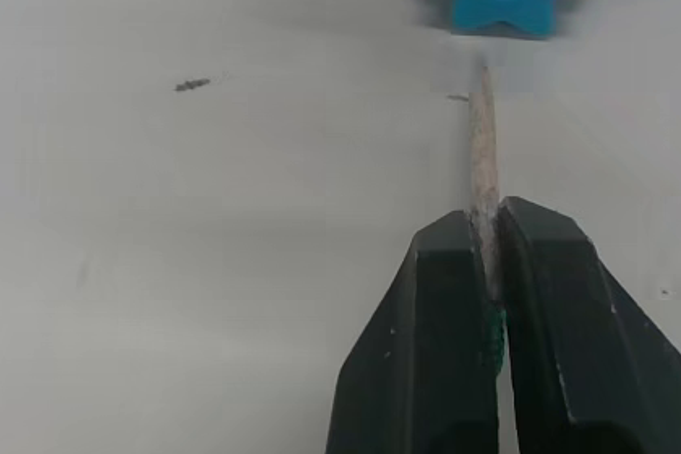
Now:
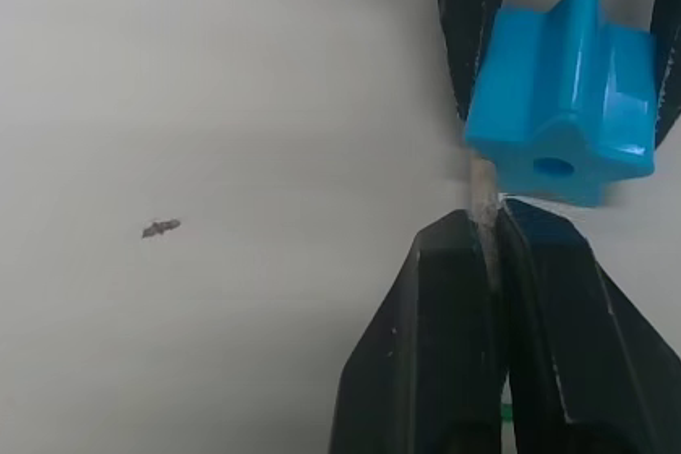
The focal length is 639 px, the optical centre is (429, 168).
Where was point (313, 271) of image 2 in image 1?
[360, 62]
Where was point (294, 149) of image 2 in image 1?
out of view
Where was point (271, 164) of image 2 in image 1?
out of view
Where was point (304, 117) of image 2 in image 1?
out of view
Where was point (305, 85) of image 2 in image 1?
out of view
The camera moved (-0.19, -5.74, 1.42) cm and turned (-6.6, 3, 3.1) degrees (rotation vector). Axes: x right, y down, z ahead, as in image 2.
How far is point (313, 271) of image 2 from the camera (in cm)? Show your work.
Match in image 1: (360, 62)
Lens distortion: small
Corrected for the turn = (360, 62) rotated by (6.6, -3, -3.1) degrees = (316, -12)
Disparity in y = -12 - 271 = -283 px
Pixels from centre = -12 - 168 = -180 px
Depth = (focal length * move down - pixels from centre * move ahead) / disparity = (639 * (-5.74) - (-180) * 1.42) / (-283) = (-3667.86 - (-255.6)) / (-283) = -3412.26 / (-283) = 12.1 cm
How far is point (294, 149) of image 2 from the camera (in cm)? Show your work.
Match in image 1: out of view, so can't triangulate
Depth by eye: about 13.2 cm
